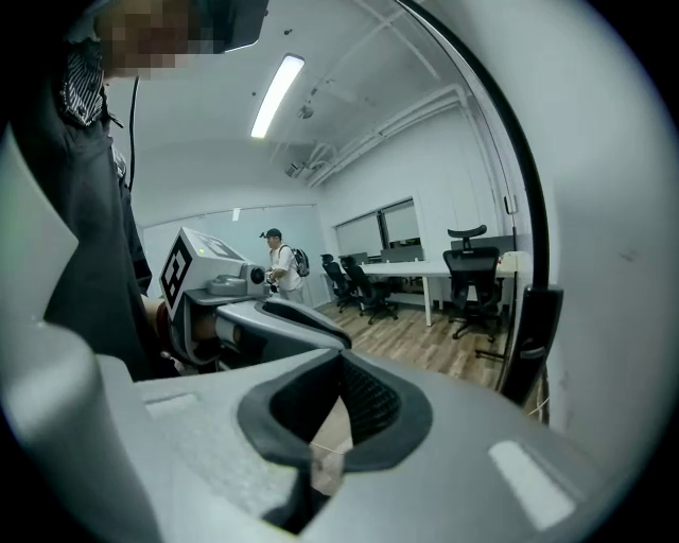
Guess how far point x=320, y=200 is from the lens. [m]
4.11 m
how far away is point x=437, y=212 from point x=350, y=159
[m]
2.00 m
Tell me how far it is between point x=208, y=203 and point x=320, y=200. [m]
2.68 m
Is the separation between point x=423, y=157 and the camera under 1.5 m? Yes or no?
no
Now determine: point x=323, y=188 or point x=350, y=159, which is farther from the camera?
point x=323, y=188
distance from camera to point x=351, y=180, in m?
3.41 m
What distance separates point x=208, y=203 from the camera, in m?
2.44 m
